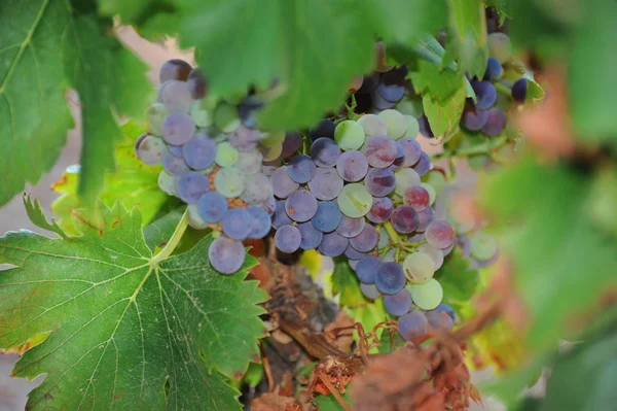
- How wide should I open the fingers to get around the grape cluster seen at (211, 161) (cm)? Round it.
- Somewhere near 5 cm.
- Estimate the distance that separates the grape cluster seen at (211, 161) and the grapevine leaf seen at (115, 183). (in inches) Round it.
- About 5 in, straight-line.
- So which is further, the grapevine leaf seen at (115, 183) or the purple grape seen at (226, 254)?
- The grapevine leaf sits farther back.
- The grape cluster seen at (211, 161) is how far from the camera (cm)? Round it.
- The camera is 34 cm from the grape cluster seen at (211, 161).
